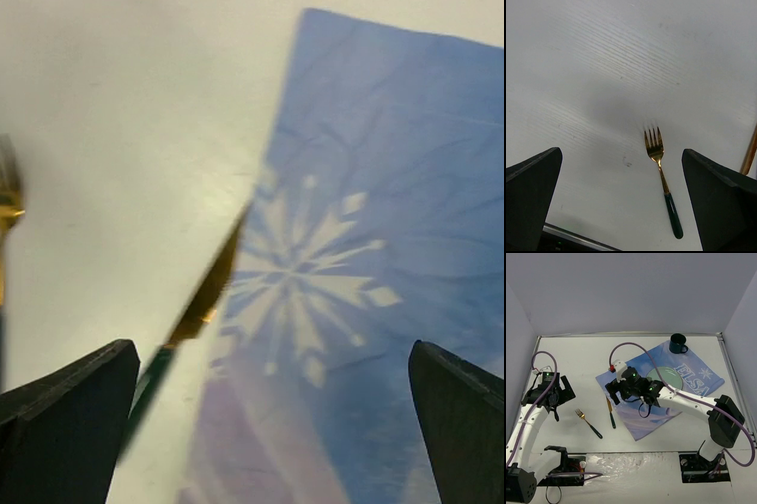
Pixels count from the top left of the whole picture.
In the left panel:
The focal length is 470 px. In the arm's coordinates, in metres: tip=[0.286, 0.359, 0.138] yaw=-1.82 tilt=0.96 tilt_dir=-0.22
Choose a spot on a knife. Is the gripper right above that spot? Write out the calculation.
Knife: at (197, 310)
Spot straight below the gripper: (282, 343)
Gap right in the image ≈ -0.051 m
Gap up in the image ≈ 0.019 m
Image right, in the arm's axes = (cos(yaw), sin(yaw)) = (cos(-1.82), sin(-1.82)) = (-0.247, -0.969)
Image up, in the arm's axes = (-sin(yaw), cos(yaw)) = (0.969, -0.247)
Move = gap right × image right + gap up × image up = -0.051 × (-0.247, -0.969) + 0.019 × (0.969, -0.247) = (0.031, 0.045) m
Target = tip + move = (0.286, 0.359) + (0.031, 0.045) = (0.317, 0.404) m
Length of the move = √(0.031² + 0.045²) = 0.055 m
Lined up (within 0.02 m)? 0.055 ≥ 0.02, so no
